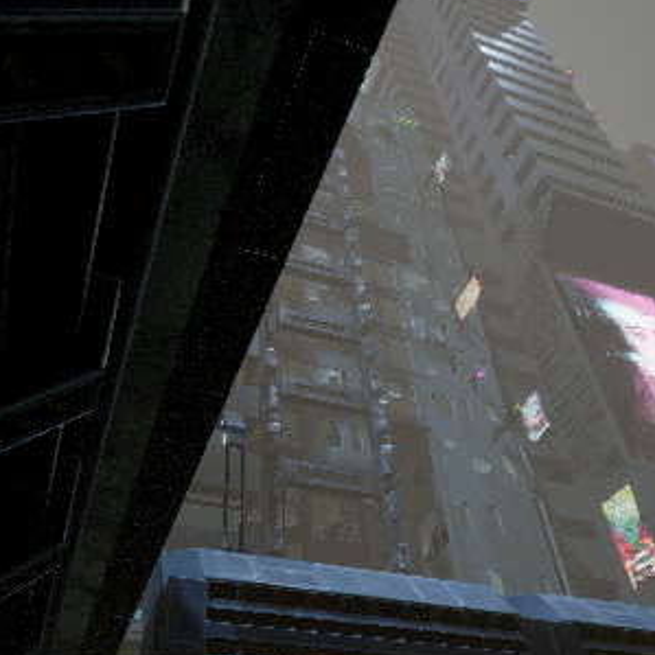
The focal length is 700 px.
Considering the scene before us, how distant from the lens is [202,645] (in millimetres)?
8500

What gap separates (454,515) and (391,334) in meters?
10.2

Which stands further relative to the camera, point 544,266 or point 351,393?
point 544,266

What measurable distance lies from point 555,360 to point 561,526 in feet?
32.9

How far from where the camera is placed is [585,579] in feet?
101

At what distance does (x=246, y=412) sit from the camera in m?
23.9

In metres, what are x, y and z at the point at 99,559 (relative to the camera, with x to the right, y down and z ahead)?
(-2.12, 2.17, 6.30)

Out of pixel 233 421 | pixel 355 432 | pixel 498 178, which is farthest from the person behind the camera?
pixel 498 178

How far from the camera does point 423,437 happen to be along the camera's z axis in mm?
31723

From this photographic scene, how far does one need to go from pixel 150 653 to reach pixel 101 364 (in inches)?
313

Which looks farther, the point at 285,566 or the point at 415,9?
the point at 415,9

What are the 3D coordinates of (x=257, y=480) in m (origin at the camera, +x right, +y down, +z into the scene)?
(-2.26, 4.93, 21.98)

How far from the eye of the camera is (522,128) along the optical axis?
4965 centimetres

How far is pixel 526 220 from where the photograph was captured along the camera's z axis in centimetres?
4579

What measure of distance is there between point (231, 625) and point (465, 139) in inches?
2099

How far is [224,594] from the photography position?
30.4 feet

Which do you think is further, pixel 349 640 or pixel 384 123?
pixel 384 123

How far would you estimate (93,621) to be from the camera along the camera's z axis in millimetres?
7161

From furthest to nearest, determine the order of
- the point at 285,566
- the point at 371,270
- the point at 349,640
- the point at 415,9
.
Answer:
1. the point at 415,9
2. the point at 371,270
3. the point at 285,566
4. the point at 349,640

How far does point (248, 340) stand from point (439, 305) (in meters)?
34.6

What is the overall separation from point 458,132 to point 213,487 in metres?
45.2

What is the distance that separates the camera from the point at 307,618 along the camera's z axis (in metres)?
9.34

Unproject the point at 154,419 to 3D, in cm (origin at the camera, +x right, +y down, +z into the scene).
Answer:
(-125, 67, 498)
